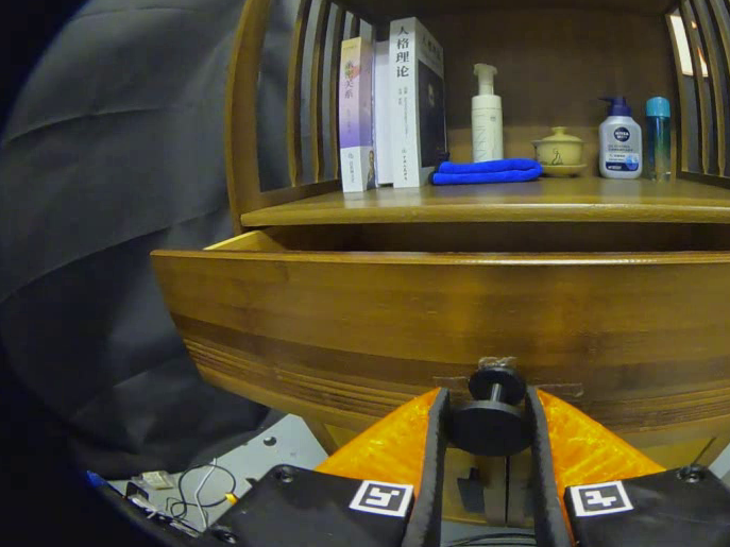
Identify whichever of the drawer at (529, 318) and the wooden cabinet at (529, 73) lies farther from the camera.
the wooden cabinet
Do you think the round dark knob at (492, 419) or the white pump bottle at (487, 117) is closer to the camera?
the round dark knob
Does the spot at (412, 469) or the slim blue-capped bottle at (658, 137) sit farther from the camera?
the slim blue-capped bottle at (658, 137)
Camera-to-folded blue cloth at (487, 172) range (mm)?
387 millimeters
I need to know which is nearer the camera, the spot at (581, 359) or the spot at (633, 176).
the spot at (581, 359)
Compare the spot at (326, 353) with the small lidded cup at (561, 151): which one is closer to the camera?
the spot at (326, 353)
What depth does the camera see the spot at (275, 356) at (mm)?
211 millimeters
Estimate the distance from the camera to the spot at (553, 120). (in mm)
454 millimeters
